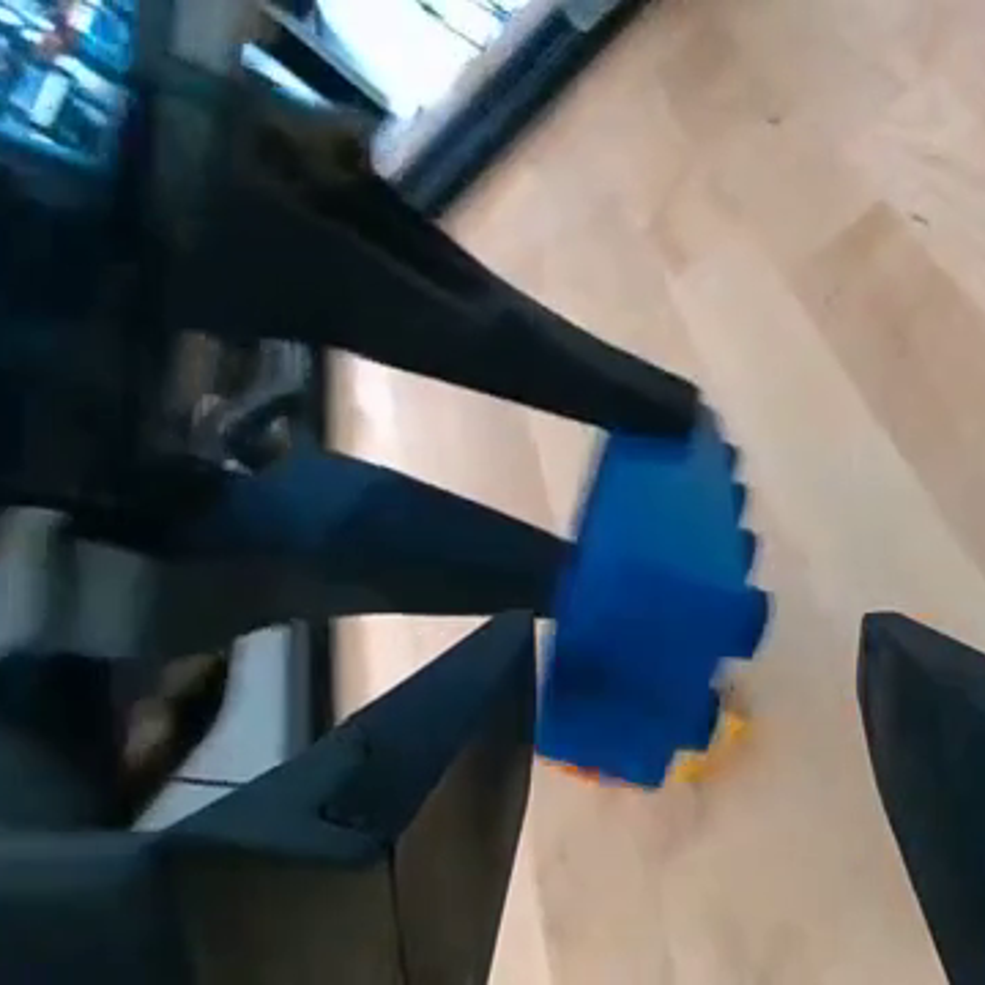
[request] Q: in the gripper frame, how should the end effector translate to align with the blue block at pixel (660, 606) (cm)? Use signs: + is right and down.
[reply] [-0.6, -0.8]
